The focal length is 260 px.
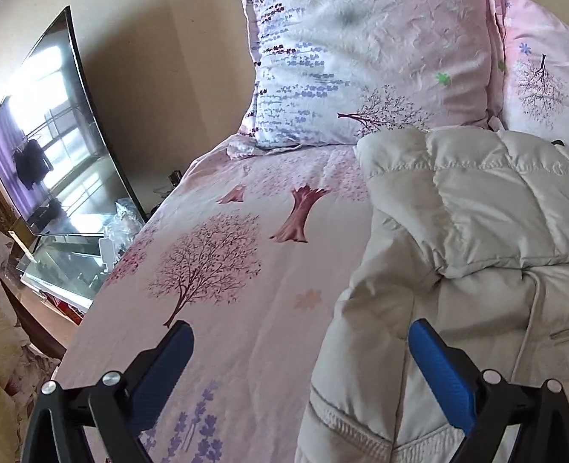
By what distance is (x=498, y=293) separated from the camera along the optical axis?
0.120 meters

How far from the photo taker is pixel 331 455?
89 mm

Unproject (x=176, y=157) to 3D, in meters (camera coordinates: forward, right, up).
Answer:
(0.676, -0.306, 0.210)

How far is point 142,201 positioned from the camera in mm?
704

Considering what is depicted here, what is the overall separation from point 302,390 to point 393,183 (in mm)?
177

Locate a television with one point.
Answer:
[47, 143]

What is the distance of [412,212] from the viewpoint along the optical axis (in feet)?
0.586

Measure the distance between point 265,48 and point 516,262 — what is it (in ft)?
1.545

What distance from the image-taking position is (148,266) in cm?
26.8

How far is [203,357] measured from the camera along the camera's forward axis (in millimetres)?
177

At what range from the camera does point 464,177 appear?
0.186 meters

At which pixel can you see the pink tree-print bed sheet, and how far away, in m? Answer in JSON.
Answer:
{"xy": [235, 279], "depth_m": 0.230}

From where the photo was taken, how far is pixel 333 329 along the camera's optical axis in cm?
14.1

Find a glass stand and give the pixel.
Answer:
(64, 262)

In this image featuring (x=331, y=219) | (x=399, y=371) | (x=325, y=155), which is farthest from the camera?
(x=325, y=155)

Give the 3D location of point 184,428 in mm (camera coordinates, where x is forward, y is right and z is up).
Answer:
(136, -74, -136)

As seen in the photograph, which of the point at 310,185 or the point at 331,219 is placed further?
the point at 310,185

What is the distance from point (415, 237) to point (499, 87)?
42.0cm

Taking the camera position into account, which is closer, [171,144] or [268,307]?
[268,307]

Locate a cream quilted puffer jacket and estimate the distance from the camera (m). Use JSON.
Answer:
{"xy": [495, 237], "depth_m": 0.146}

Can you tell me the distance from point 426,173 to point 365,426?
204 mm
